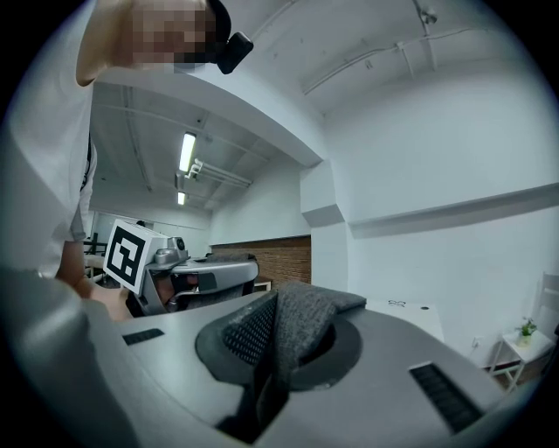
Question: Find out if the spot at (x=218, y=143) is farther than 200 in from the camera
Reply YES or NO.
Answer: NO

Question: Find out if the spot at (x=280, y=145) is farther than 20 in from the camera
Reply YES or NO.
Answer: YES

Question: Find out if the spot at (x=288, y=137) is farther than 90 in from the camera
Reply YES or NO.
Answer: NO

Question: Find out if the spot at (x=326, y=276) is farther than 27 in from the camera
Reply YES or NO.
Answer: YES

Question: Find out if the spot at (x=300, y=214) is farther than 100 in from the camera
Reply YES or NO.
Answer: NO

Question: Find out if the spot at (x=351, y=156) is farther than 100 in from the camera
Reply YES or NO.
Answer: NO

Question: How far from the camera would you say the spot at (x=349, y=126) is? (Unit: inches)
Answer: about 46.6 in

